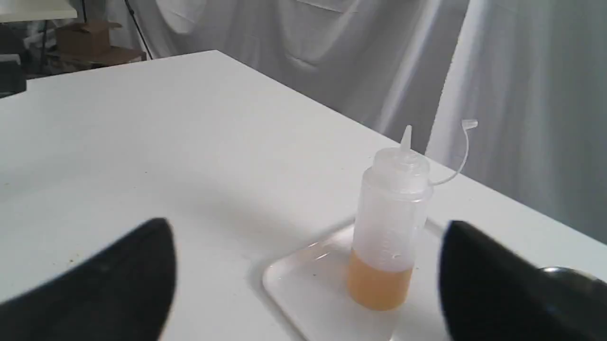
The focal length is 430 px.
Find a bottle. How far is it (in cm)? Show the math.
Position in the image: (397, 186)
Edge pixels: (358, 209), (422, 225)
Size in pixels = √((422 − 358)² + (225 − 209)²) = 66 px
Actual size ≈ 6.5 cm
Distance = focal length × actual size / size in pixels = 430 × 6.5 / 66 = 42.3 cm
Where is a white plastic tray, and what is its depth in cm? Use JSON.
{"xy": [304, 277], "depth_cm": 50.7}
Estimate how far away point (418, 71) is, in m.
1.52
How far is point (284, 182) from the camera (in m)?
0.67
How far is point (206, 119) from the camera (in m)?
0.83
